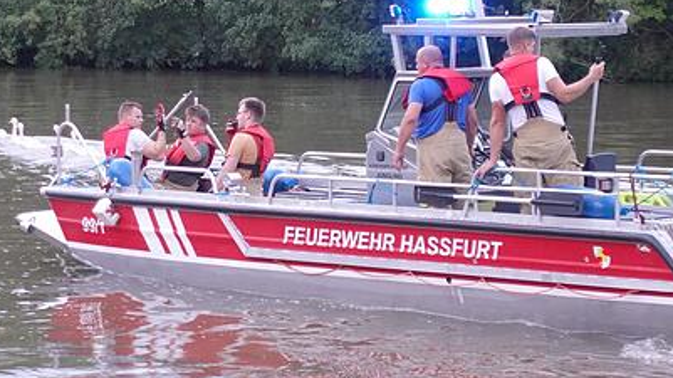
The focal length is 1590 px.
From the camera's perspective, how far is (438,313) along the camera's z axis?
1261 centimetres

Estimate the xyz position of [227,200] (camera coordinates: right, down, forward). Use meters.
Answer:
(-0.92, 0.10, 13.39)

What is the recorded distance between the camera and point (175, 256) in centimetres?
1397

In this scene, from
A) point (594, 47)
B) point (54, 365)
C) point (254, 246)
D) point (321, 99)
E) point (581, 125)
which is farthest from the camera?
point (594, 47)

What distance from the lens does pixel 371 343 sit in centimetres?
1190

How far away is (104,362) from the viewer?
11292 mm

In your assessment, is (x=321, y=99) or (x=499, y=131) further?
(x=321, y=99)

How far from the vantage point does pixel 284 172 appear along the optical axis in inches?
532

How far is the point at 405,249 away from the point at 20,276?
3.96 m

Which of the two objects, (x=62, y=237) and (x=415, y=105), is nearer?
(x=415, y=105)

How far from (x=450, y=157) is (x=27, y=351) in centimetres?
363

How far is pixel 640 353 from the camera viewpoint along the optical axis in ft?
37.6

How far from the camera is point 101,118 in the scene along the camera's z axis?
3146 centimetres

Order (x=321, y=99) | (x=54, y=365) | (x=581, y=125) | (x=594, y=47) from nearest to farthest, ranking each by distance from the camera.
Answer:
(x=54, y=365) < (x=581, y=125) < (x=321, y=99) < (x=594, y=47)

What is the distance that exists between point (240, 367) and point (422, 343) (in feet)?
4.88

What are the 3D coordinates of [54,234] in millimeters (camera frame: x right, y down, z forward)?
(-2639, 424, 14916)

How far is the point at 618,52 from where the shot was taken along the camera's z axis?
44.3 meters

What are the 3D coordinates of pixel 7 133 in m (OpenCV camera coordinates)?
(-5.58, -0.94, 27.02)

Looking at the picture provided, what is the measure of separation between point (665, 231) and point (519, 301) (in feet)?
4.33

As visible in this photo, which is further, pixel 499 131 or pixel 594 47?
pixel 594 47

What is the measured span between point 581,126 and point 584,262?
57.7ft

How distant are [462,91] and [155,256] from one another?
3264mm

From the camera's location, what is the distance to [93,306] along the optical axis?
43.5 feet
